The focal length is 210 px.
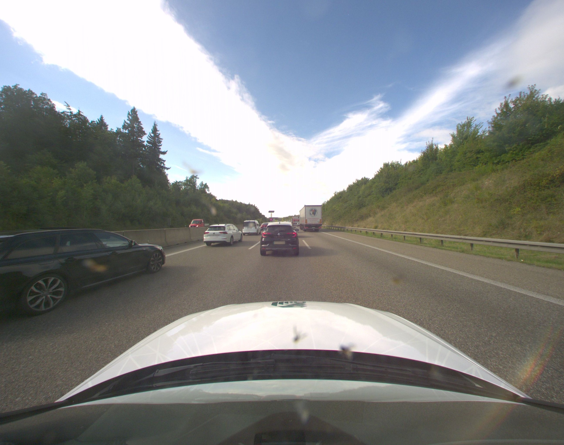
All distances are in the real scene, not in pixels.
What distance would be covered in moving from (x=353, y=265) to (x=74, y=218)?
39451 mm

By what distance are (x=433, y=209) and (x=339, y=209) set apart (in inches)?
1838

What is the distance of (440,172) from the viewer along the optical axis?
3210 cm

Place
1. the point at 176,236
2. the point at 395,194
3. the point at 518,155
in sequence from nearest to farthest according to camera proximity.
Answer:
the point at 176,236 → the point at 518,155 → the point at 395,194

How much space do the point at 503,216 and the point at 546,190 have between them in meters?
2.63

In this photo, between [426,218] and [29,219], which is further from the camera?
[29,219]

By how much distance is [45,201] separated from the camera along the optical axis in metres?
26.2

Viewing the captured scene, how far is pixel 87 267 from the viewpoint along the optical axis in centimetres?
435

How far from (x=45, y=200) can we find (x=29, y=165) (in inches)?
1003

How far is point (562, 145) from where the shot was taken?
1661cm

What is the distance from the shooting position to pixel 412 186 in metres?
34.1

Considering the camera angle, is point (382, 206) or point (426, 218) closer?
point (426, 218)

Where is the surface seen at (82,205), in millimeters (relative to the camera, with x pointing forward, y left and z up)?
(31206, 30055, 2292)

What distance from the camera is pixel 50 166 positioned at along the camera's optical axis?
140 ft

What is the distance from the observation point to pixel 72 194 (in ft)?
104

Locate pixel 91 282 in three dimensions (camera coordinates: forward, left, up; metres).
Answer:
(4.48, 4.12, -1.28)

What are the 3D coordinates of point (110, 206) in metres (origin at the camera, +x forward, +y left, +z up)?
(39.56, 32.94, 2.66)

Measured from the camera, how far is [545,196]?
1226 cm

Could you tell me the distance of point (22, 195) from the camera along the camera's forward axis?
2419 cm

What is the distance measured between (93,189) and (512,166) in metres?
57.0

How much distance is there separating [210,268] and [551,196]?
1884cm

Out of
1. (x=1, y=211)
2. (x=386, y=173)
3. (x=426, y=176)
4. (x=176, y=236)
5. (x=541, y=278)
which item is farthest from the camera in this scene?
(x=386, y=173)

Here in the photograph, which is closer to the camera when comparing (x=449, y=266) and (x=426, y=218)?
(x=449, y=266)
